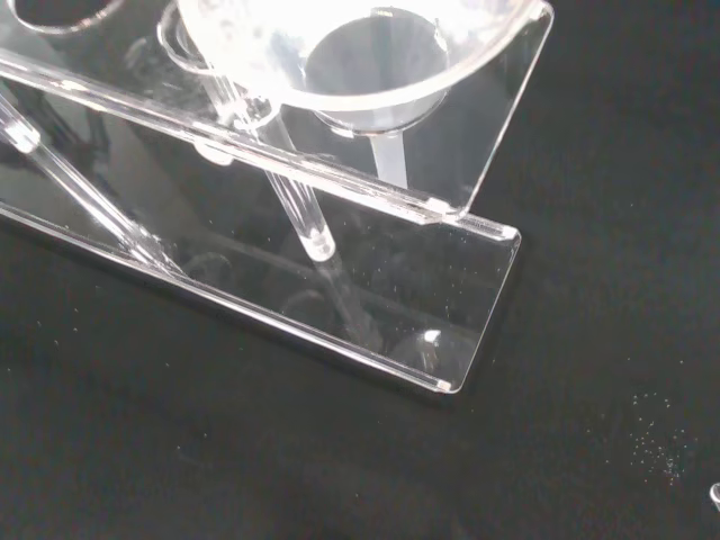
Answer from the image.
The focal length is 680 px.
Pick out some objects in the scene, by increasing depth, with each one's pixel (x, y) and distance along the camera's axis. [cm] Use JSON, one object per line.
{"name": "clear plastic funnel", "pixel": [369, 68], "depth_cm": 21.0}
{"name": "clear acrylic rack", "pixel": [360, 242], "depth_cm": 38.4}

